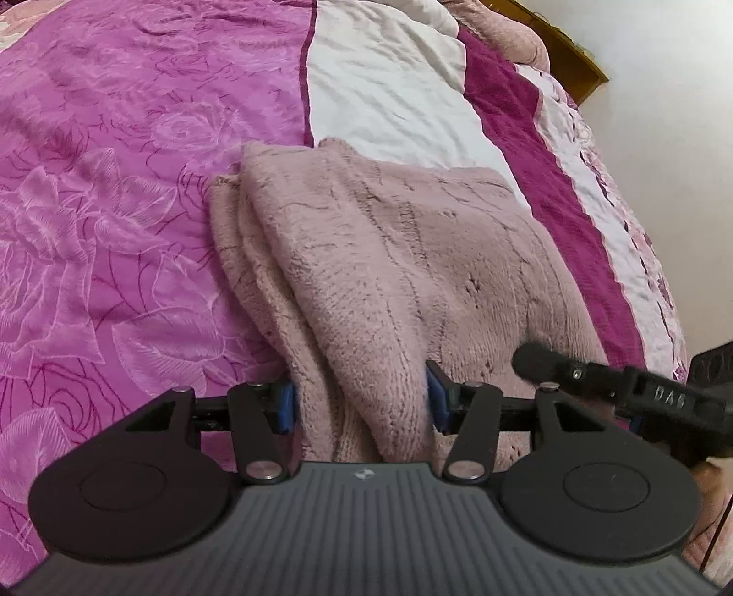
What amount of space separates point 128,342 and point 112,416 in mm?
36

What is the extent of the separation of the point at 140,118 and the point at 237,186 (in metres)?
0.12

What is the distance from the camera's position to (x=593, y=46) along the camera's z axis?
148.3 cm

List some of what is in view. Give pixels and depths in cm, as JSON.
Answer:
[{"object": "magenta rose-patterned bedspread", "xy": [113, 191], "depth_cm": 15.6}]

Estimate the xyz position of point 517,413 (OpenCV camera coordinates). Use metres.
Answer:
(0.044, 0.036, 0.089)

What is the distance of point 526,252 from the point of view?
0.19 metres

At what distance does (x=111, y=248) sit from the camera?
0.467 ft

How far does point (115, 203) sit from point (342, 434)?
17.3 centimetres

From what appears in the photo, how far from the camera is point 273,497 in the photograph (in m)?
0.05

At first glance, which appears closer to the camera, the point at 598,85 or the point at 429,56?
the point at 429,56

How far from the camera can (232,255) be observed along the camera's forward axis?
0.16 meters

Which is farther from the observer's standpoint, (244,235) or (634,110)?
(634,110)

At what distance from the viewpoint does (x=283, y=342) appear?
129 mm

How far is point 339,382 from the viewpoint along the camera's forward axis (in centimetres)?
11.8

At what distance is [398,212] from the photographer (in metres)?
0.17

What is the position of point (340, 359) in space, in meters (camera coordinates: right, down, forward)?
(-0.009, 0.025, 0.118)

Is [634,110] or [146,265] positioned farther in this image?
[634,110]

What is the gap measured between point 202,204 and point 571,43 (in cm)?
236.3
